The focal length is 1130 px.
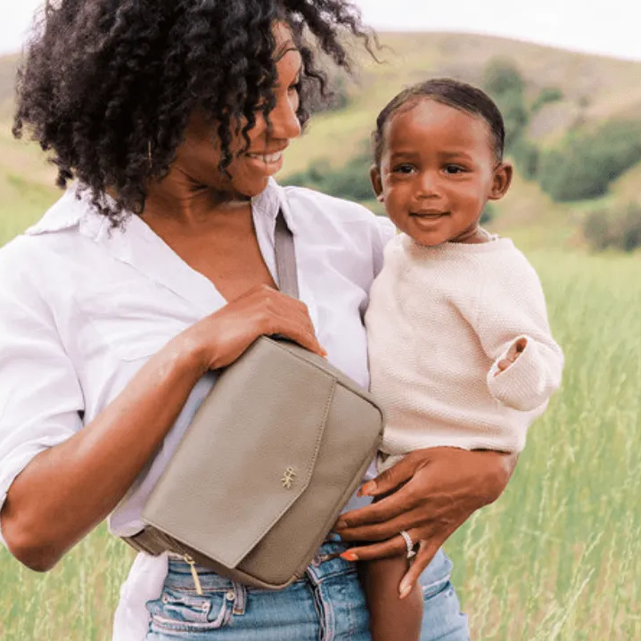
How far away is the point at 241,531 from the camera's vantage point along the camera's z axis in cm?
138

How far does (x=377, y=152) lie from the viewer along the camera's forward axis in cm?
188

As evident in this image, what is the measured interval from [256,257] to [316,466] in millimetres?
368

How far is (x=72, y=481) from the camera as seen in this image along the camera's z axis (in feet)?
4.40

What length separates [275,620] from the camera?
1.43 meters

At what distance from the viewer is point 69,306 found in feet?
4.83

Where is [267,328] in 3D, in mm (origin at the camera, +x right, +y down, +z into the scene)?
(-67, 10, 1410)

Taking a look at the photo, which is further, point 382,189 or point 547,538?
point 547,538

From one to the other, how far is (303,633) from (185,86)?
755mm

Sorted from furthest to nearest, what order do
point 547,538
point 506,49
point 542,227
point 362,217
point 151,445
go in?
1. point 506,49
2. point 542,227
3. point 547,538
4. point 362,217
5. point 151,445

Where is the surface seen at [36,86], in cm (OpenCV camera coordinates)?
(-42, -35, 169)

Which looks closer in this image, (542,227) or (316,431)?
(316,431)

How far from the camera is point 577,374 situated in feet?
13.4

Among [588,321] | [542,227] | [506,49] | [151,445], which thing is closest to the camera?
[151,445]

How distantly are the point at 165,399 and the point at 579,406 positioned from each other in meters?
2.74

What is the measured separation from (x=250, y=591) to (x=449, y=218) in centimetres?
66

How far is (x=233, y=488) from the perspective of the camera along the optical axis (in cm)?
138

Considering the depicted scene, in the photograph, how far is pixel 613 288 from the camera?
763 cm

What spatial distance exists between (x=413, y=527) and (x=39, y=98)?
2.75ft

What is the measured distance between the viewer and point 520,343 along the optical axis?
1.65 meters

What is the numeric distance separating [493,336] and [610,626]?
54.7 inches

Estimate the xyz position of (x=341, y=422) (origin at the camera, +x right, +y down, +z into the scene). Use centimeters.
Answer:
(3, 13, 143)

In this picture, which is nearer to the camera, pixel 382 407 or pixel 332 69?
pixel 382 407
